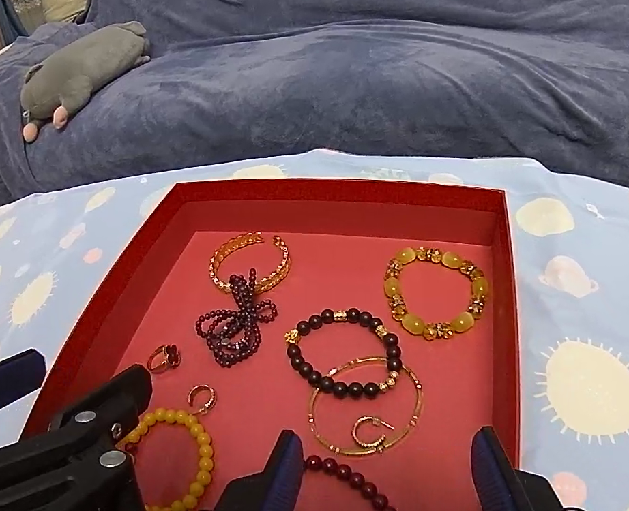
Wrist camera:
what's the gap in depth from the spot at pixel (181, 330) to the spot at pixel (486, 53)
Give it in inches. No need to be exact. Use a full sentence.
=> The spot at pixel (486, 53) is more remote from the camera than the spot at pixel (181, 330) by 18 inches.
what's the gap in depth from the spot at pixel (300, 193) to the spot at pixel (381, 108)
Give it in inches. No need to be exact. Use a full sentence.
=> The spot at pixel (381, 108) is more remote from the camera than the spot at pixel (300, 193) by 18 inches.
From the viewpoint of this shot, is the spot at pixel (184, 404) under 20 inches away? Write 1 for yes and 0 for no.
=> 1
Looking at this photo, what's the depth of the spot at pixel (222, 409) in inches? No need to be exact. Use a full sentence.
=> The spot at pixel (222, 409) is at a depth of 9 inches.
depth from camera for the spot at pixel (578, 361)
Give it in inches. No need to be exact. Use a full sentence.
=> The spot at pixel (578, 361) sits 8 inches from the camera.
